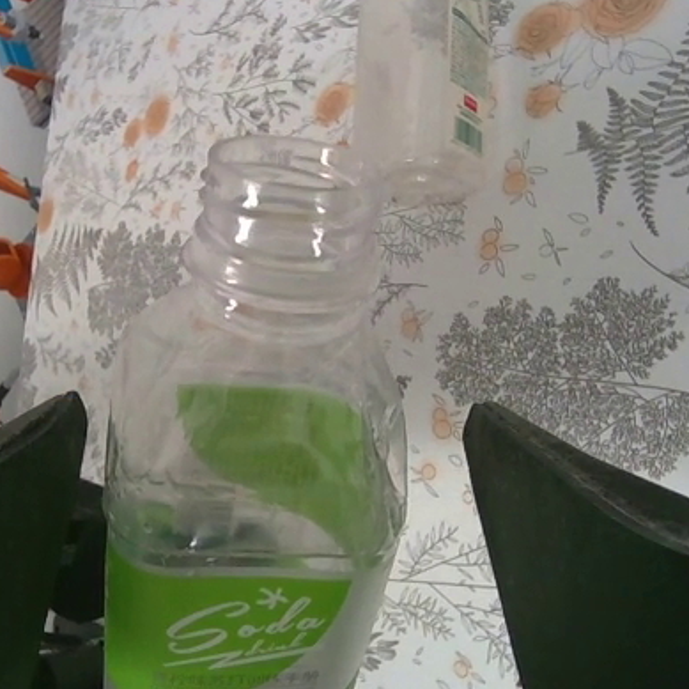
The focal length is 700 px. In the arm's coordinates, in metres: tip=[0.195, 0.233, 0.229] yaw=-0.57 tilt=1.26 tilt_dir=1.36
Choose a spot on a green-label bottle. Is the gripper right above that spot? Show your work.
Green-label bottle: pixel (252, 576)
Going straight down, the gripper lands at: (655, 451)
Error right in the picture ≈ 0.016 m (measured parallel to the ground, though from here the point appears left of the landing spot)
Error up in the picture ≈ -0.030 m
Picture right, in the arm's axes = (cos(yaw), sin(yaw)) = (cos(-0.57), sin(-0.57)) = (0.842, -0.540)
Picture up, in the arm's axes = (-sin(yaw), cos(yaw)) = (0.540, 0.842)
Move = error right * picture right + error up * picture up = 0.016 * (0.842, -0.540) + (-0.030) * (0.540, 0.842) = (-0.003, -0.034) m
New position = tip + move = (0.195, 0.233) + (-0.003, -0.034) = (0.192, 0.199) m
Distance to move = sqrt((-0.003)^2 + (-0.034)^2) = 0.034 m
Lined up (within 0.02 m)? 0.034 >= 0.02, so no
